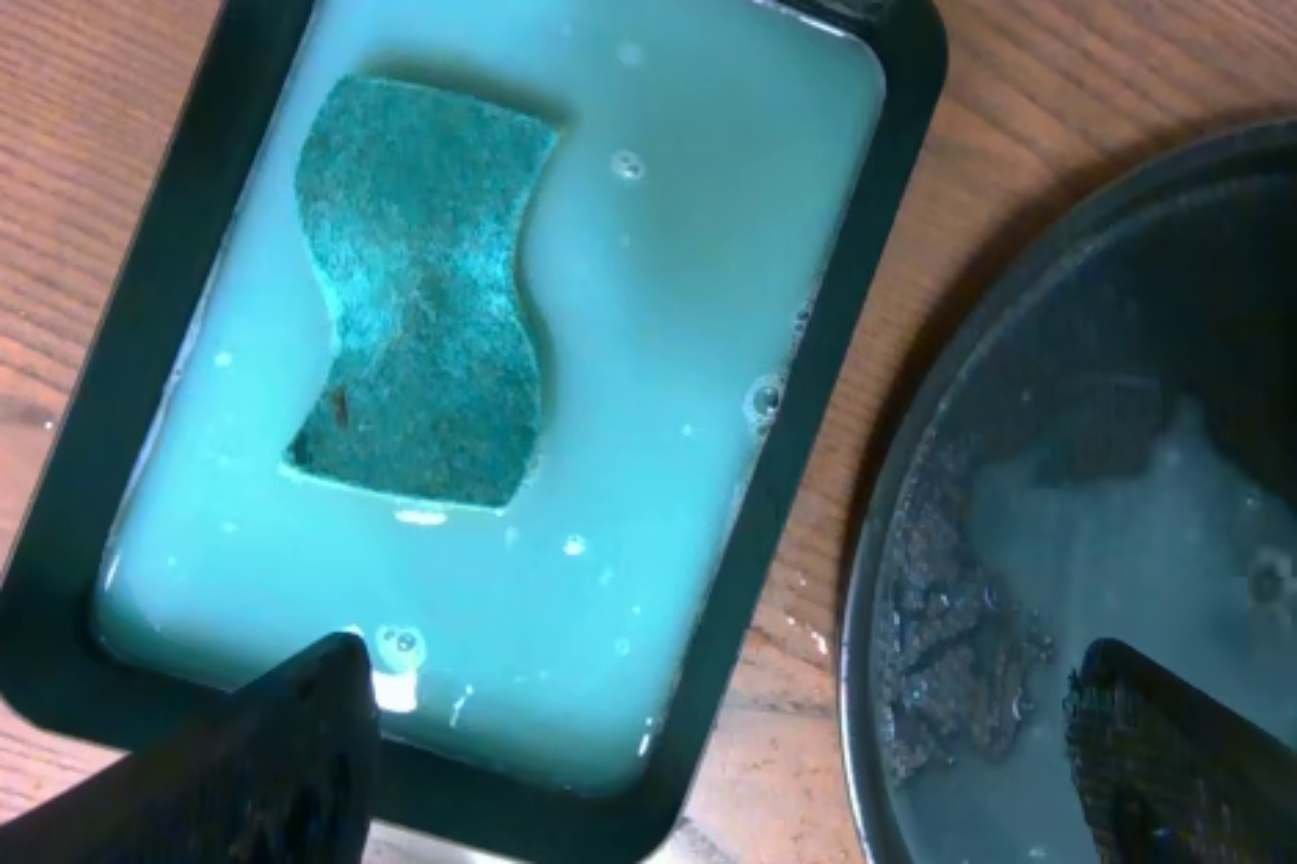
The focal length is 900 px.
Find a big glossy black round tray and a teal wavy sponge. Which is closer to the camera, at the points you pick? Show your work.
Big glossy black round tray: at (1080, 396), depth: about 30.3 cm
Teal wavy sponge: at (423, 285), depth: about 24.9 cm
Depths: 24.9 < 30.3
Closer to the camera: teal wavy sponge
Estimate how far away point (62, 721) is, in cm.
22.8
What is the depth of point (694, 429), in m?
0.28
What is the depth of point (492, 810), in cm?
26.4
